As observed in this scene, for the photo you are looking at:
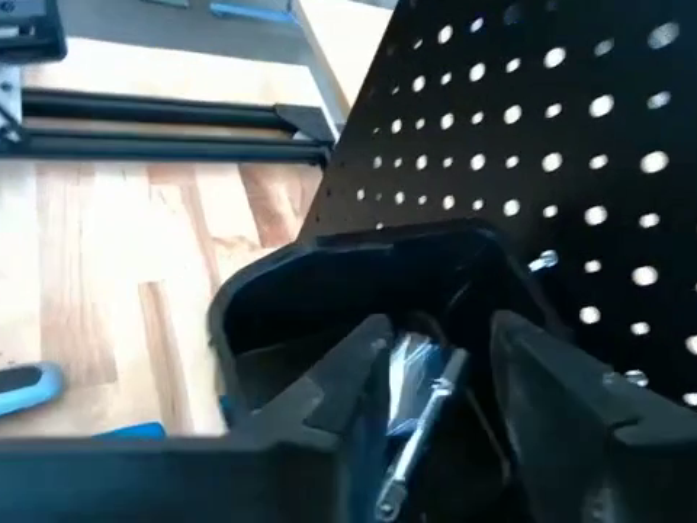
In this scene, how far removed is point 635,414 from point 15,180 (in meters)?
0.48

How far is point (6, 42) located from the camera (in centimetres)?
24.6

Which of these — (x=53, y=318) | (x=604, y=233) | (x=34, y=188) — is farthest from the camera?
(x=34, y=188)

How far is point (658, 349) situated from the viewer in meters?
0.14

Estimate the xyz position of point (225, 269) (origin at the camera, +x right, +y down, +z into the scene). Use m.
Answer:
(-0.109, 0.007, 0.436)

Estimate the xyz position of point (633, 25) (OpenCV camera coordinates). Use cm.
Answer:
(8.4, -7.0, 13.1)

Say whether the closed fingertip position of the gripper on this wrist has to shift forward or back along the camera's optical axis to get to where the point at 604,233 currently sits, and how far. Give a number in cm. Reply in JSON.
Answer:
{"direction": "forward", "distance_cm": 4.3}

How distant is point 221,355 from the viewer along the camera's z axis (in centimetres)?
12.4

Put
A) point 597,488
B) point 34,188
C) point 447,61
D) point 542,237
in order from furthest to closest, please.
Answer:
point 34,188, point 447,61, point 542,237, point 597,488

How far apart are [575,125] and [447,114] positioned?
6.3 centimetres

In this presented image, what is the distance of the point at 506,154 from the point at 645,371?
0.09 m

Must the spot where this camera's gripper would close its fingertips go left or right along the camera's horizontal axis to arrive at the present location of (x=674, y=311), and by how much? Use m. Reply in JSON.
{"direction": "right", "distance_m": 0.080}

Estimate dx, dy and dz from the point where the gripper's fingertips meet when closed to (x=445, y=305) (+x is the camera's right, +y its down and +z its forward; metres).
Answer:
(0.020, 0.000, 0.083)

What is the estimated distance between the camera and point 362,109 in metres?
0.26

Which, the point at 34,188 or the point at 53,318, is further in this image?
the point at 34,188

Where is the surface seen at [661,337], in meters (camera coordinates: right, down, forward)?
(0.099, 0.024, 0.140)

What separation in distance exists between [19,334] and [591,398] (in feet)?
1.28

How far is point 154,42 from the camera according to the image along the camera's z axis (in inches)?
65.86

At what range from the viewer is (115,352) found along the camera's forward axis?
36.3 centimetres

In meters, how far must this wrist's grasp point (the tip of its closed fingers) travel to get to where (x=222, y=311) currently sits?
0.06

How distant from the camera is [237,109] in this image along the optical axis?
0.54 m

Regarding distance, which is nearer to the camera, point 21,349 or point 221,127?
point 21,349

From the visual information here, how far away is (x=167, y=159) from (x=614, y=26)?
1.429 ft

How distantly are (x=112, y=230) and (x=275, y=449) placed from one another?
43.3cm

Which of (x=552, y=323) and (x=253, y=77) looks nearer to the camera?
(x=552, y=323)

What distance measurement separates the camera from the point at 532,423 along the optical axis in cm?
8.0

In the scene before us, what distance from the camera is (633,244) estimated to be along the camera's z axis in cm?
14.3
